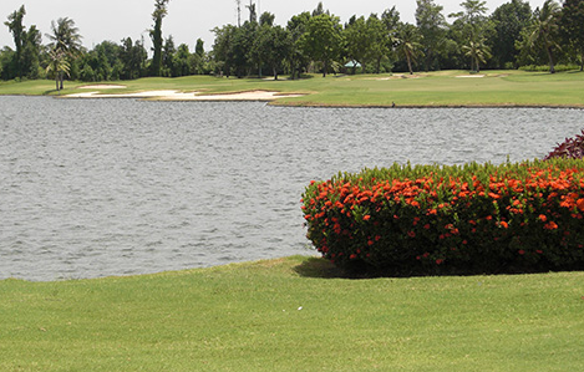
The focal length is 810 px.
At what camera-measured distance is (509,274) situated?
11778 millimetres

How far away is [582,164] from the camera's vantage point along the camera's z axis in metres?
12.8

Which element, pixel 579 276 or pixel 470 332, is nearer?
pixel 470 332

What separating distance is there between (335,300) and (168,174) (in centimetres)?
2098

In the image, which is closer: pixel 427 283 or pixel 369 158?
pixel 427 283

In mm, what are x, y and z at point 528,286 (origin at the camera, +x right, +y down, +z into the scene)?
(3002, 1280, 10195)

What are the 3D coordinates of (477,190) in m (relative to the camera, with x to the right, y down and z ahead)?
(2.73, 0.07, 11.82)

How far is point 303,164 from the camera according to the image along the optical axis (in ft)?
108

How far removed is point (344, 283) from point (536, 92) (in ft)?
198

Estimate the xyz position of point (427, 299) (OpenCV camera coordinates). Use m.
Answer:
(1.69, 1.41, 10.01)

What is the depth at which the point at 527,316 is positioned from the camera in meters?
8.98

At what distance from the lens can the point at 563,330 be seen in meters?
8.33

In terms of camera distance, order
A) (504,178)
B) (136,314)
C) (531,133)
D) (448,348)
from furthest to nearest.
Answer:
(531,133) > (504,178) > (136,314) > (448,348)

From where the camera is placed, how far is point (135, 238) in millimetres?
19408

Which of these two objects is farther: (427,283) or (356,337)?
(427,283)

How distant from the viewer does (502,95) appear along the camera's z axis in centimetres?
6776

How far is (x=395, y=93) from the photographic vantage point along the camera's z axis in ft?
250

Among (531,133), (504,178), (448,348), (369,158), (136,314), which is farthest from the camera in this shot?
(531,133)

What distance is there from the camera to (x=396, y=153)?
3664 centimetres

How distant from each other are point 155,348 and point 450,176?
5816 mm

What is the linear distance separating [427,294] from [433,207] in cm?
195

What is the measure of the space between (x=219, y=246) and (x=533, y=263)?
27.1 ft

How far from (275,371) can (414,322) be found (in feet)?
6.92
